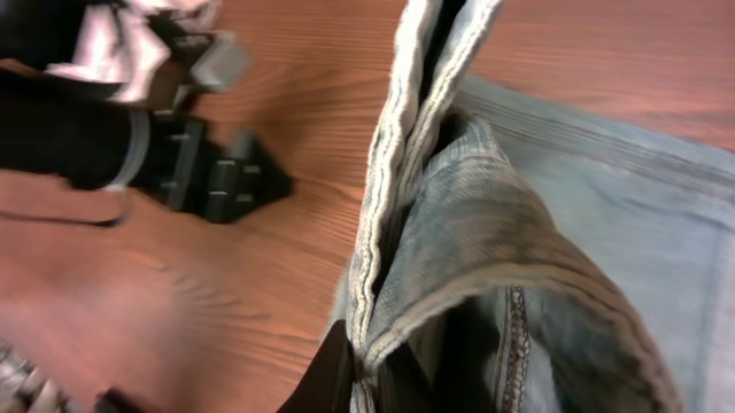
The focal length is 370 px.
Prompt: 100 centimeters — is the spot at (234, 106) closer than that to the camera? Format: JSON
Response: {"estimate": true}

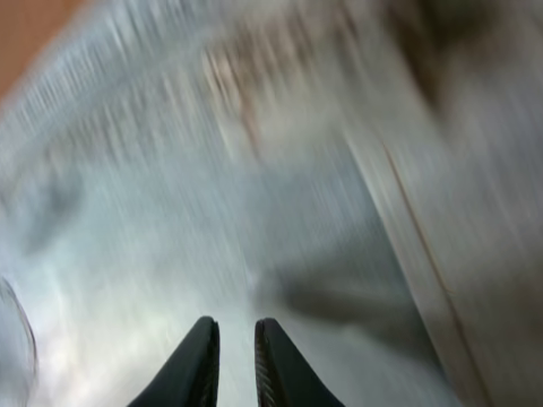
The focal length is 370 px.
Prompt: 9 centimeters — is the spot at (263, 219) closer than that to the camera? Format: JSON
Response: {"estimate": false}

